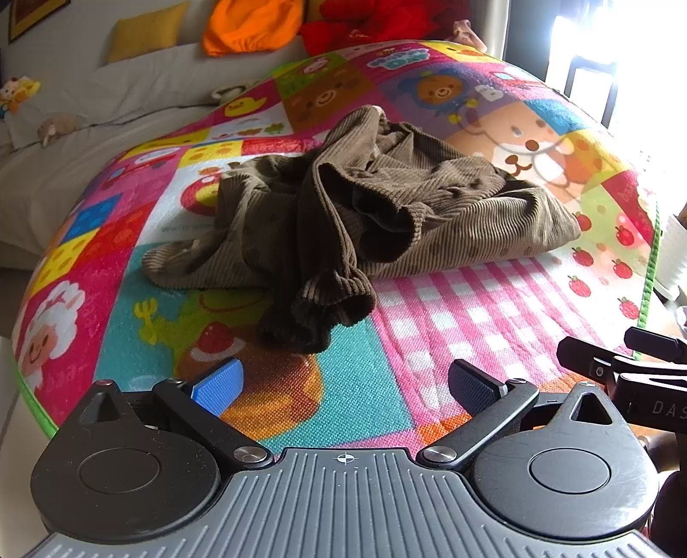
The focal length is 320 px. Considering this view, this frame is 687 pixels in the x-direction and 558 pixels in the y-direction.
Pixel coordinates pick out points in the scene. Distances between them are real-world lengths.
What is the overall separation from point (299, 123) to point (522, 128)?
428mm

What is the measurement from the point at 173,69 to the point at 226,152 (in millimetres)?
918

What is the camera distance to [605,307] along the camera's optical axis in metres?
0.241

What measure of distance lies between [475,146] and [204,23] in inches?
49.51

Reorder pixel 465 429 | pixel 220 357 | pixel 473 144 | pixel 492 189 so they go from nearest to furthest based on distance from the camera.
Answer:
pixel 465 429 < pixel 220 357 < pixel 492 189 < pixel 473 144

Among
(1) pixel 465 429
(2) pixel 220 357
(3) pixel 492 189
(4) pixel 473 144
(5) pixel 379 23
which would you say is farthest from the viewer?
(5) pixel 379 23

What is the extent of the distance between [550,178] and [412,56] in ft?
1.356

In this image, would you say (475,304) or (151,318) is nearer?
(151,318)

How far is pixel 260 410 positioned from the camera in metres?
0.159

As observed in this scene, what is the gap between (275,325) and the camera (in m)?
0.180

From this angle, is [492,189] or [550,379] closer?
[550,379]

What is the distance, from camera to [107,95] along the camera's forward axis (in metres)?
0.910

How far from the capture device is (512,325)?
0.719 feet

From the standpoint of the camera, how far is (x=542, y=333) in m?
0.215

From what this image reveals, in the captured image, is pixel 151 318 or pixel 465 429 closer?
pixel 465 429

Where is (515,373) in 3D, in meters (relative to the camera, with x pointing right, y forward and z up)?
(0.111, 0.186, -0.058)

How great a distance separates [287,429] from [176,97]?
125.8 cm

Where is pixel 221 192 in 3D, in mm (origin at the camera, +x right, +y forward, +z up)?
(-108, 258, 81)

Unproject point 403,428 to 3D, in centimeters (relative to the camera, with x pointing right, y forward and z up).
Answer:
(3.0, 15.6, -7.5)

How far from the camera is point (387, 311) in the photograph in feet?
0.725

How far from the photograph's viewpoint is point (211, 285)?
0.214 m

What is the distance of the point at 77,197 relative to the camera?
0.601 metres

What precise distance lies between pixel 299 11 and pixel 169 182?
0.979 m
